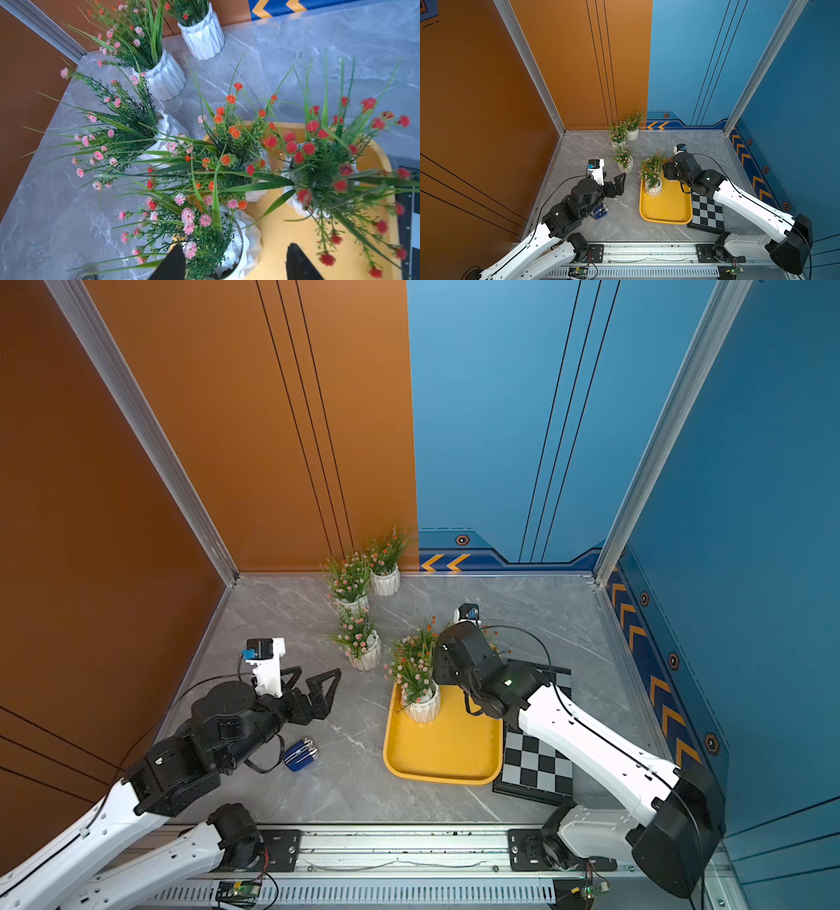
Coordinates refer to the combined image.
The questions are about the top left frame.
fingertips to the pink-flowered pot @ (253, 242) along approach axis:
0.098 m
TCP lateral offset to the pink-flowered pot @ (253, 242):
0.021 m to the right
